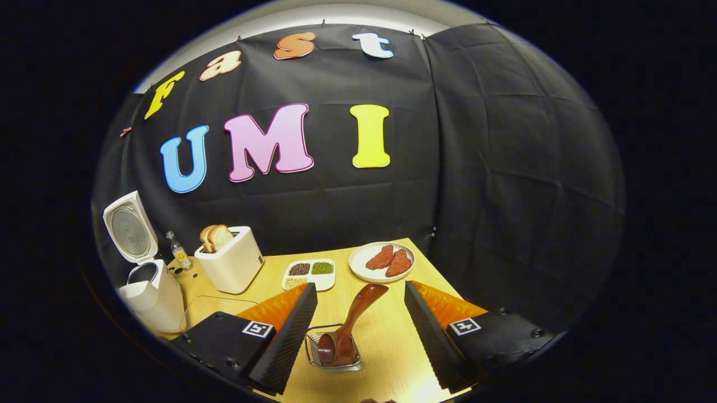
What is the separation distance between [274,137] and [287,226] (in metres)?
0.404

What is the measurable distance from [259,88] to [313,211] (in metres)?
0.661

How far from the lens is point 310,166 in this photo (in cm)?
64.8

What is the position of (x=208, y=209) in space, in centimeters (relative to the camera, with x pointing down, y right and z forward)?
(1.8, -65.6, 57.4)

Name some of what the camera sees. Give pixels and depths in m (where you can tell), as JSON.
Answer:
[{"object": "wooden spoon", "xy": [350, 322], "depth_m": 0.196}, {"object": "wire chopstick holder", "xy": [357, 366]}, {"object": "toaster", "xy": [230, 265], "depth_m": 0.371}, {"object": "rice cooker", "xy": [149, 287]}]

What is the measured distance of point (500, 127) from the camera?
48.0 centimetres

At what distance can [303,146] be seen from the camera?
622 millimetres

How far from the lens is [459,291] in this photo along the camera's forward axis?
703 mm

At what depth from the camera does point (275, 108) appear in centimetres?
55.2

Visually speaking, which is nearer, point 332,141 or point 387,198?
point 332,141

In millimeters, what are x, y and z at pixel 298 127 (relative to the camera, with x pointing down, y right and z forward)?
(-339, -232, 597)

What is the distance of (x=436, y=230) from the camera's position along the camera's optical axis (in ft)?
2.798

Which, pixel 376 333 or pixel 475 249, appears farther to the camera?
pixel 475 249

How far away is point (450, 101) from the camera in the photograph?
64.5cm

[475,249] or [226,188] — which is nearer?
[226,188]

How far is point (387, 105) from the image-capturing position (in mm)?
654

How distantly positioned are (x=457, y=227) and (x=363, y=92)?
801 mm

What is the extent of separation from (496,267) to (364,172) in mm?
729
